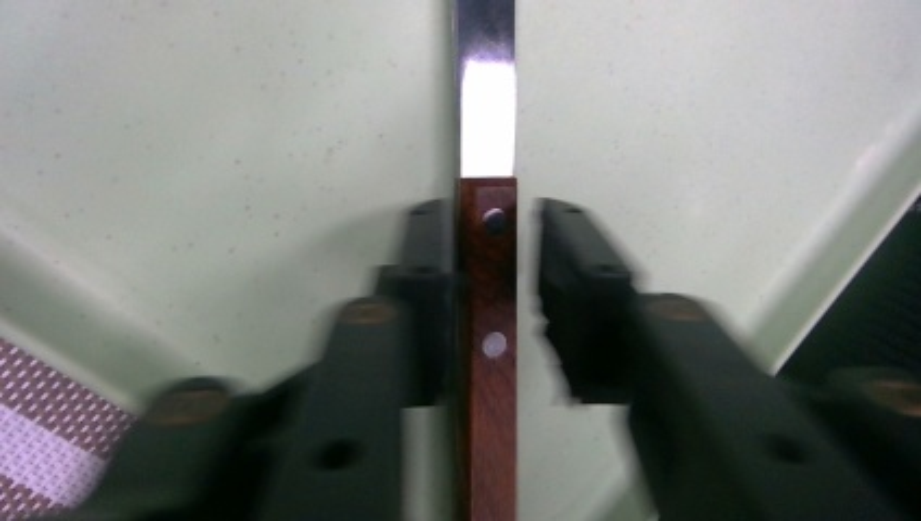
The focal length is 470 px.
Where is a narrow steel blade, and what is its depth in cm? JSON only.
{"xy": [481, 42], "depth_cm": 9.2}
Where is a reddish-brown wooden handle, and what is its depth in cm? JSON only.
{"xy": [487, 196], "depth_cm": 9.4}
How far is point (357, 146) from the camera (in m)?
0.098
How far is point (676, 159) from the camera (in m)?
0.126
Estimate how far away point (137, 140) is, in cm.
8.5
